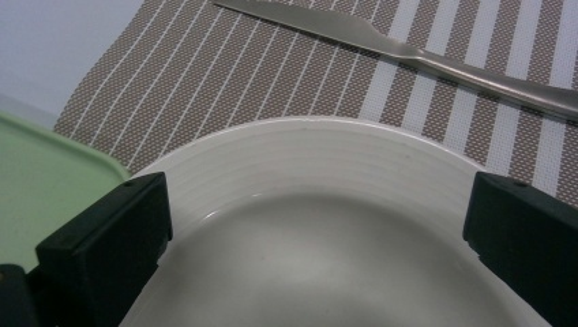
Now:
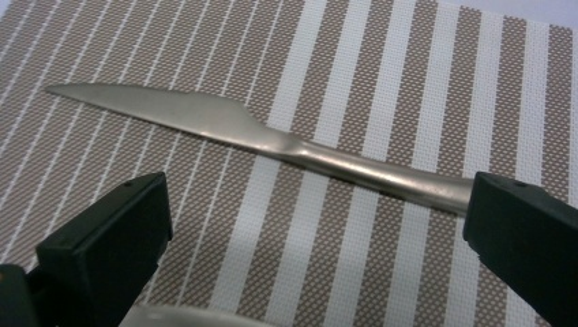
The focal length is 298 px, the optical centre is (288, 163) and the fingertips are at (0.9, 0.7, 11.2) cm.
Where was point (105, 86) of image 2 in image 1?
[259, 3]
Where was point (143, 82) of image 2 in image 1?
[288, 3]
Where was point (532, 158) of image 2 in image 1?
out of view
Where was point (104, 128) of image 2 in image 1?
[258, 32]
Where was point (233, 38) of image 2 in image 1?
out of view
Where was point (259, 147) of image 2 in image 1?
[383, 52]
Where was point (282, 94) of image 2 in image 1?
[400, 15]
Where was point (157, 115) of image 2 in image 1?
[300, 24]
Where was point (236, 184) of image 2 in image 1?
[362, 79]
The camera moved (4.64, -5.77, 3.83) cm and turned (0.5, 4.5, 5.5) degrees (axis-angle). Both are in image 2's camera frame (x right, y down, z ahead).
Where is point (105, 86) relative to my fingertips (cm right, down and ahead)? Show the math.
Same point in image 1: (259, 3)
Lens distortion: small
With the camera's turn undone = (259, 3) rotated by (-0.5, -4.5, -5.5) degrees = (220, 9)
Parallax in x = 220 - 105 = 115 px
Pixels from centre = 220 - 288 = -68 px
Depth = (focal length × move right - pixels from centre × move ahead) / parallax = (298 × 4.64 - (-68) × 3.83) / 115 = (1382.72 - (-260.44)) / 115 = 1643.16 / 115 = 14.3 cm
Right of the camera = (x - centre x) × depth / focal length = (105 - 288) × 14.3 / 298 = -8.8 cm
Down from the camera = (y - centre y) × depth / focal length = (86 - 163) × 14.3 / 298 = -3.7 cm
Offset = (right, down, depth) - fingertips = (-8.8, -3.7, 14.3) - (0.9, 0.7, 11.2) = (-9.7, -4.4, 3.1) cm
If I closed now, would that point be between the fingertips? no
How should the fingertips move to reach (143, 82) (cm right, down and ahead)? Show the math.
Same point in image 1: (288, 3)
Lens distortion: small
With the camera's turn undone = (288, 3) rotated by (-0.5, -4.5, -5.5) degrees = (249, 7)
Parallax in x = 249 - 143 = 106 px
Pixels from centre = 249 - 288 = -39 px
Depth = (focal length × move right - pixels from centre × move ahead) / parallax = (298 × 4.64 - (-39) × 3.83) / 106 = (1382.72 - (-149.37)) / 106 = 1532.09 / 106 = 14.5 cm
Right of the camera = (x - centre x) × depth / focal length = (143 - 288) × 14.5 / 298 = -7.1 cm
Down from the camera = (y - centre y) × depth / focal length = (82 - 163) × 14.5 / 298 = -3.9 cm
Offset = (right, down, depth) - fingertips = (-7.1, -3.9, 14.5) - (0.9, 0.7, 11.2) = (-8.0, -4.6, 3.3) cm
If I closed now, would that point be between the fingertips? no
